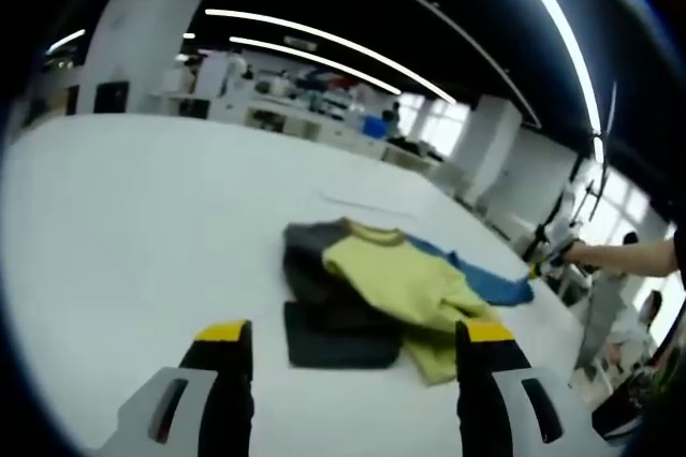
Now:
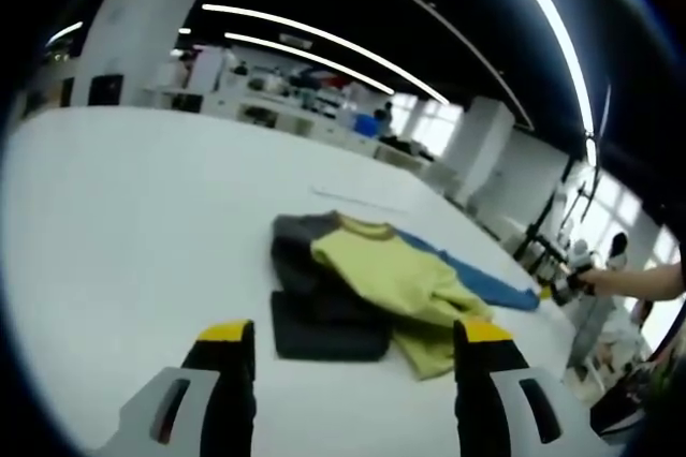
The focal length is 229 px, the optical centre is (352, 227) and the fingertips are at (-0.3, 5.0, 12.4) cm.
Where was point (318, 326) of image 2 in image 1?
[329, 334]
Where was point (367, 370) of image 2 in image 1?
[376, 377]
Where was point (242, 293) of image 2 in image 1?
[251, 301]
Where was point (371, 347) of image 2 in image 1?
[381, 354]
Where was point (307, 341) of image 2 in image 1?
[319, 350]
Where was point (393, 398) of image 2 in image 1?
[401, 403]
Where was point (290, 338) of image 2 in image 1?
[303, 347]
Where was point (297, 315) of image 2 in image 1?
[309, 325]
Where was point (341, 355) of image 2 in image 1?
[352, 363]
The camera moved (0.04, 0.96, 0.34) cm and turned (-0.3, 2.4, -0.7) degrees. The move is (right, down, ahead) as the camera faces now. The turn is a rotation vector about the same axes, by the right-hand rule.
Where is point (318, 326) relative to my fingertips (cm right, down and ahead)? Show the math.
Match in image 1: (329, 334)
Lens distortion: small
Corrected for the turn = (329, 334) rotated by (0.3, -2.4, 0.7) degrees = (318, 333)
Disparity in y = 333 - 326 = 7 px, too small to triangulate
Depth by eye: about 18.7 cm
Right of the camera: about -3.0 cm
Down from the camera: about 8.8 cm
Offset = (right, down, depth) - fingertips = (-3.0, 8.8, 18.7) - (-0.3, 5.0, 12.4) = (-2.7, 3.8, 6.3) cm
Would the fingertips close on that exact spot? no
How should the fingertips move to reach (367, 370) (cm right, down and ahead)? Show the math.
Match in image 1: (376, 377)
Lens distortion: too large to triangulate
Depth by eye: about 17.4 cm
Right of the camera: about 1.3 cm
Down from the camera: about 12.8 cm
Offset = (right, down, depth) - fingertips = (1.3, 12.8, 17.4) - (-0.3, 5.0, 12.4) = (1.6, 7.8, 5.0) cm
Would the fingertips close on that exact spot? no
